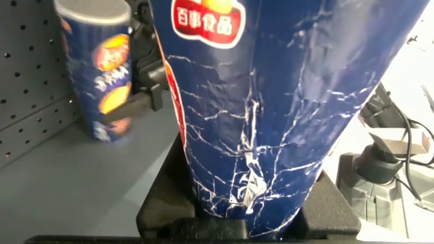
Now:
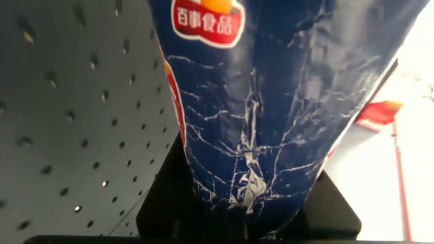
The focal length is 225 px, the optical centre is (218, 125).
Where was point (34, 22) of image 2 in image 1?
out of view
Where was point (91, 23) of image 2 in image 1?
out of view
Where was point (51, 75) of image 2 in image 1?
out of view
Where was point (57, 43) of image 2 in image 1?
out of view
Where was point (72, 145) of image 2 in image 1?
[17, 27]
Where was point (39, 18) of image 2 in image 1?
out of view
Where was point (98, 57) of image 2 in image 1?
out of view
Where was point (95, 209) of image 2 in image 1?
[31, 81]
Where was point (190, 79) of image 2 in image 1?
on the gripper
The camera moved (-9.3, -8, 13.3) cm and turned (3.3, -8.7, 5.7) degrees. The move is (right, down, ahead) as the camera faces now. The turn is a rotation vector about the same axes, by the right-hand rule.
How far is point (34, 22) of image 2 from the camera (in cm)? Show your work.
Match in image 1: out of view, so can't triangulate
Estimated depth ≈ 9.2 cm
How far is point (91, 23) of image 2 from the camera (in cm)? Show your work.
Match in image 1: out of view, so can't triangulate
Estimated depth ≈ 11.4 cm
